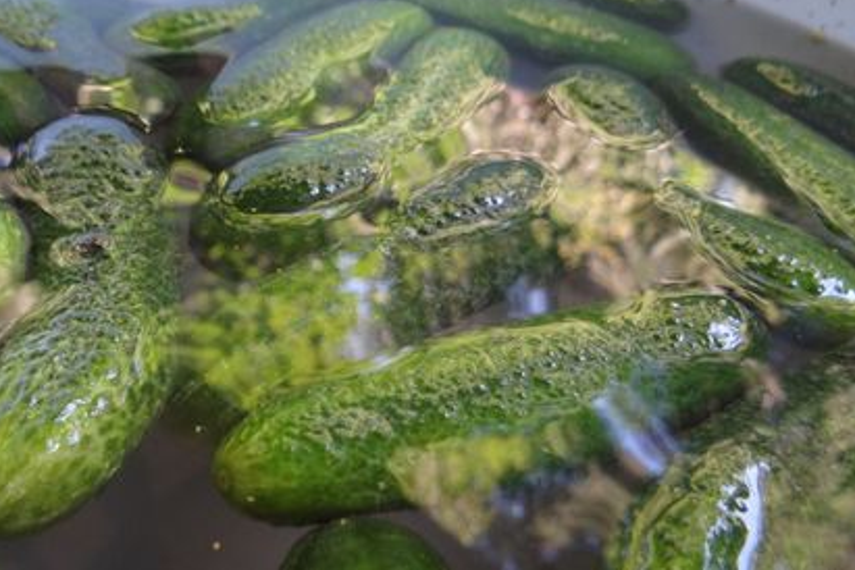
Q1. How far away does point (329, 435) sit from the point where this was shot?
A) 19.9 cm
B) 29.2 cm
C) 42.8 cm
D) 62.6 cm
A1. B

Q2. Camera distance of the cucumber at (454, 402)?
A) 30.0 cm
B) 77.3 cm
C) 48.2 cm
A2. A

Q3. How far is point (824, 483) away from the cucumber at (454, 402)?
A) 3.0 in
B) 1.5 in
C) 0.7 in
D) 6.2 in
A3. A

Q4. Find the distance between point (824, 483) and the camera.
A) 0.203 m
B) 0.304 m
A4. B

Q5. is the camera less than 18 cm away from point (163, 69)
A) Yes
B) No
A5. B

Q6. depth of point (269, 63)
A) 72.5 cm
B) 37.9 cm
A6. B

